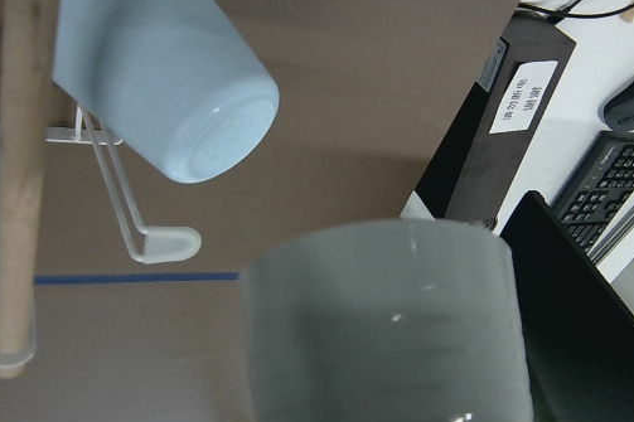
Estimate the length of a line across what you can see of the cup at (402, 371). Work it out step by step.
True span: about 5.9 cm
Opposite edges: (251, 388), (524, 358)
Apparent span = sqrt((524 - 251)^2 + (388 - 358)^2) = 275 px
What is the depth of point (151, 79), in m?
0.208
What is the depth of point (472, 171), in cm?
61.9
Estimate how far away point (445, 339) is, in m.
0.110
